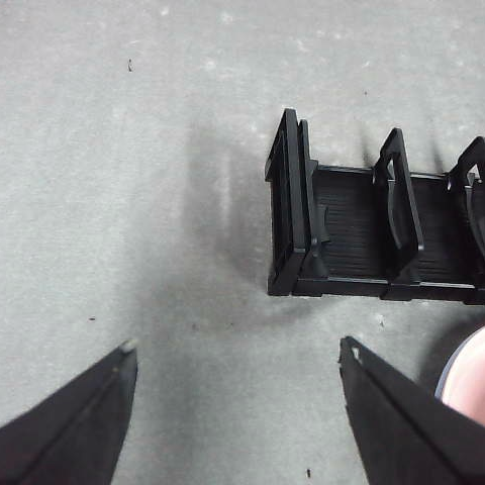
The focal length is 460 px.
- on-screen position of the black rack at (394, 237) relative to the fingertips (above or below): above
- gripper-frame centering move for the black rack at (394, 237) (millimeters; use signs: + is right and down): [+117, +49]
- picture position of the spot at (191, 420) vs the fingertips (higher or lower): lower
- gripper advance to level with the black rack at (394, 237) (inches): 9
